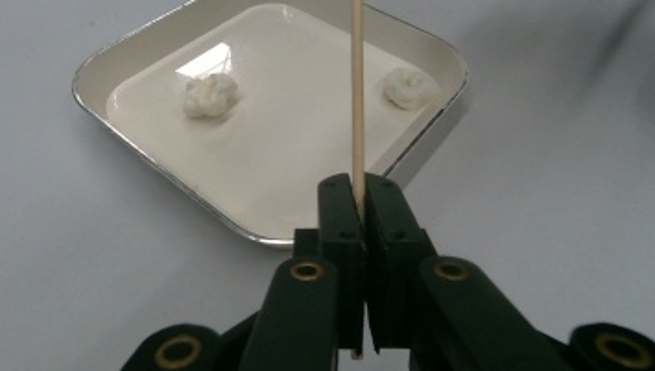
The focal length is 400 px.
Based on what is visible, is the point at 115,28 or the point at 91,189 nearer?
the point at 91,189

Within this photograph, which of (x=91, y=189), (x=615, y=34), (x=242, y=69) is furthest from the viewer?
(x=615, y=34)

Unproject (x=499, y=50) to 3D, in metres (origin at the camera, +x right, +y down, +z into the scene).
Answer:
(0.103, -0.081, 0.244)

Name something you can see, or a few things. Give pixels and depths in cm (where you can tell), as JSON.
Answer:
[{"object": "skewer", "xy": [358, 74]}, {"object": "tray", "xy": [150, 50], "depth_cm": 20.9}]

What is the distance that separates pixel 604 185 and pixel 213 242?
0.577 ft

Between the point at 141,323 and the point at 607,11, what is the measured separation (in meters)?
0.334

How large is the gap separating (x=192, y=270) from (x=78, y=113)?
10.8cm

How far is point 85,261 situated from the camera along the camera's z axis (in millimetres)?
148

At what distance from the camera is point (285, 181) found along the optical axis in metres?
0.174

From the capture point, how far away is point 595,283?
0.158 meters

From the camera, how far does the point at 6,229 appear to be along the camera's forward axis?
15.3 cm

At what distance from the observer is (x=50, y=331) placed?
133 mm

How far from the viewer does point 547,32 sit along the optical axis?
258 mm

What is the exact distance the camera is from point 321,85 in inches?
8.30

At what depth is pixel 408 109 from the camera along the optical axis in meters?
0.205

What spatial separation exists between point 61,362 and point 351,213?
0.376 ft

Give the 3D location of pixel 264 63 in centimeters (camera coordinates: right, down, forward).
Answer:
(-3.5, -6.7, 21.9)

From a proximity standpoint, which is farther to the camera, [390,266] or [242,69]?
[242,69]
